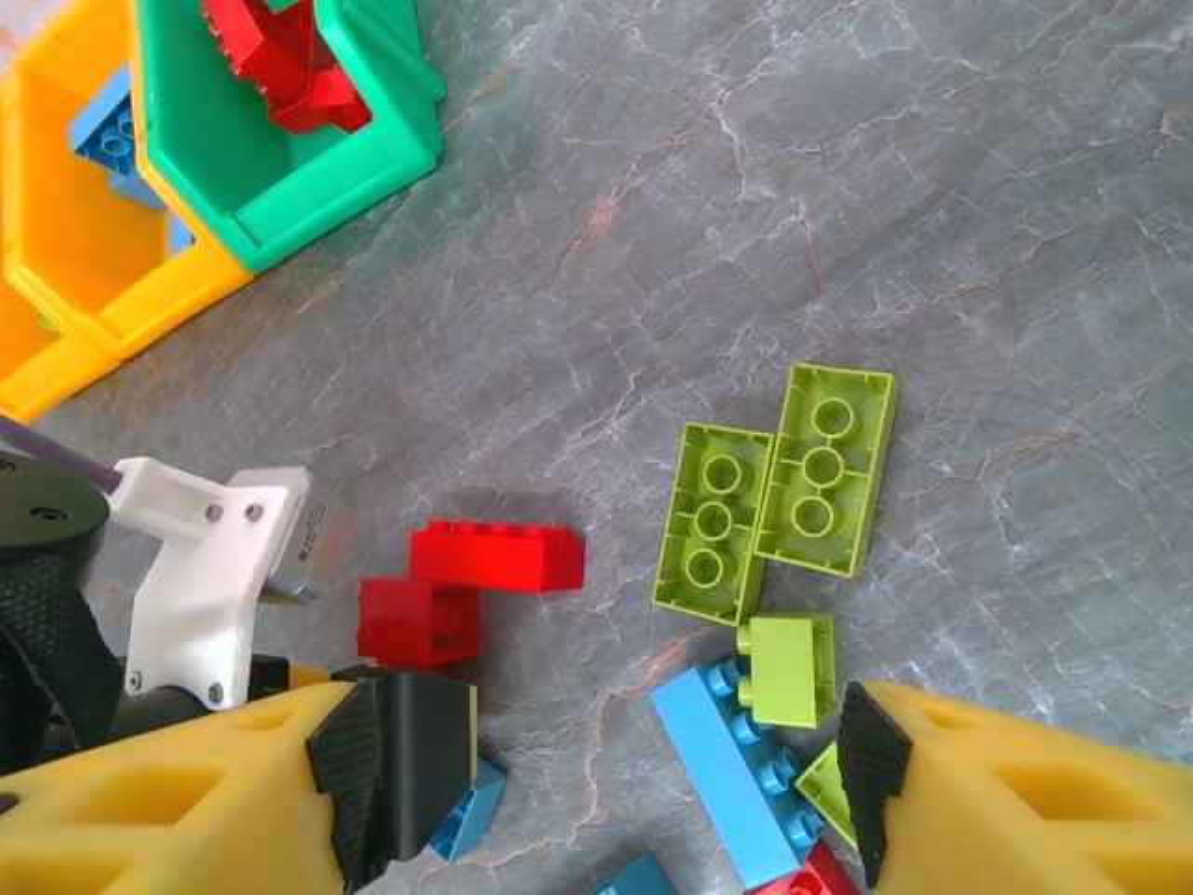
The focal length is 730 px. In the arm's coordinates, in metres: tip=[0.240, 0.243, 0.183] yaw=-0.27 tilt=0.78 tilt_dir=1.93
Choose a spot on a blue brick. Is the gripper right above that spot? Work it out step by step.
Blue brick: pixel (739, 765)
Spot straight below the gripper: (865, 615)
Gap right in the image ≈ -0.033 m
Gap up in the image ≈ -0.043 m
Image right, in the arm's axes = (cos(yaw), sin(yaw)) = (cos(-0.27), sin(-0.27)) = (0.964, -0.267)
Image up, in the arm's axes = (-sin(yaw), cos(yaw)) = (0.267, 0.964)
Move = gap right × image right + gap up × image up = -0.033 × (0.964, -0.267) + (-0.043) × (0.267, 0.964) = (-0.043, -0.033) m
New position = tip + move = (0.240, 0.243) + (-0.043, -0.033) = (0.197, 0.210) m
Distance to move = √((-0.043)² + (-0.033)²) = 0.054 m
Lined up (within 0.02 m)? 0.054 ≥ 0.02, so no
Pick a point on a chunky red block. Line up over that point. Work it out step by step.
Chunky red block: pixel (504, 558)
Spot straight below the gripper: (865, 615)
Gap right in the image ≈ -0.120 m
Gap up in the image ≈ 0.019 m
Image right, in the arm's axes = (cos(yaw), sin(yaw)) = (cos(-0.27), sin(-0.27)) = (0.964, -0.267)
Image up, in the arm's axes = (-sin(yaw), cos(yaw)) = (0.267, 0.964)
Move = gap right × image right + gap up × image up = -0.120 × (0.964, -0.267) + 0.019 × (0.267, 0.964) = (-0.111, 0.050) m
New position = tip + move = (0.240, 0.243) + (-0.111, 0.050) = (0.129, 0.293) m
Distance to move = √((-0.111)² + 0.050²) = 0.122 m
Lined up already (within 0.02 m)? 0.122 ≥ 0.02, so no
